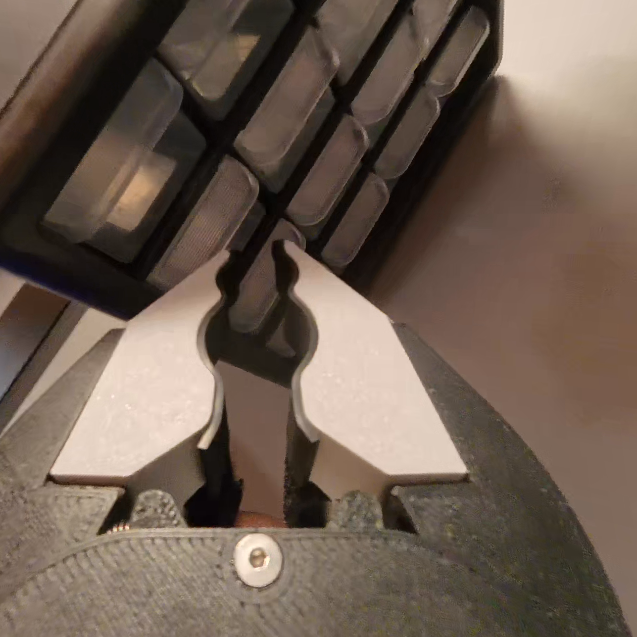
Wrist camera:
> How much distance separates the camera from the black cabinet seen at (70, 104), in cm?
8.2 centimeters or so.
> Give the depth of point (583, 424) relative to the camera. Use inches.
Somewhere near 8.5 inches.
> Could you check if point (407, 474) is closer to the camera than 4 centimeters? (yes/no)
no
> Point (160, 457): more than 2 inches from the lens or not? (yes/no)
yes
